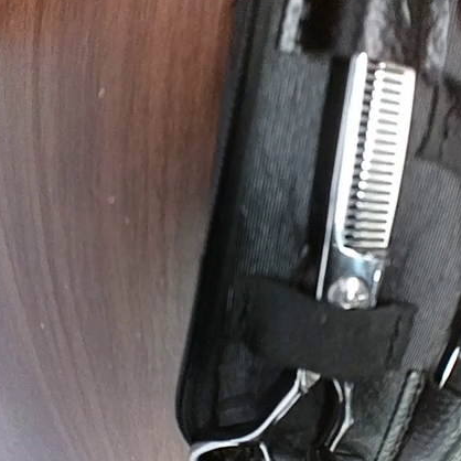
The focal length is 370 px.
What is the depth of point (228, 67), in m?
0.069
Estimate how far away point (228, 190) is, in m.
0.075
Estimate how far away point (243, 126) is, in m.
0.069
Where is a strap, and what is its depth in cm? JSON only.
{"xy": [301, 332], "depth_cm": 7.4}
